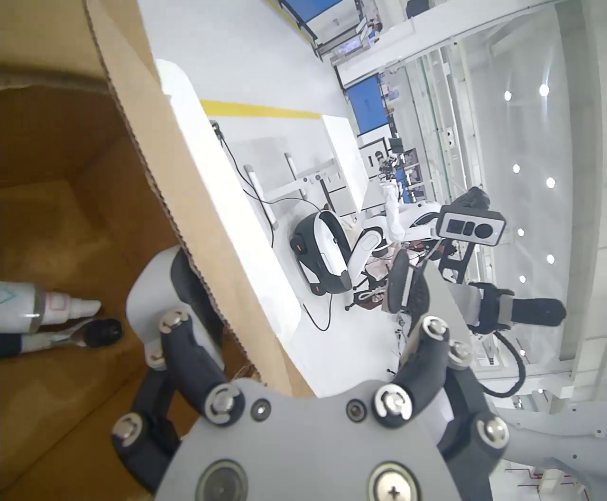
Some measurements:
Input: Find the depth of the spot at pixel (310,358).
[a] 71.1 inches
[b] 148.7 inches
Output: [a] 71.1 inches
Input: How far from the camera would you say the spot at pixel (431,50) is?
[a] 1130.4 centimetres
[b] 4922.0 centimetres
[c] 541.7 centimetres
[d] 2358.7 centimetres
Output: [c] 541.7 centimetres
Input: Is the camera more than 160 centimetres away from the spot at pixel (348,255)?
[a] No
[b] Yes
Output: [b] Yes
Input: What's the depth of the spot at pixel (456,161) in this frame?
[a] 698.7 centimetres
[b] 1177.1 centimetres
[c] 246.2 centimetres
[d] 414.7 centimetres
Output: [a] 698.7 centimetres
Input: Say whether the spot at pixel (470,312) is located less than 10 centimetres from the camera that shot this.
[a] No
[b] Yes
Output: [a] No
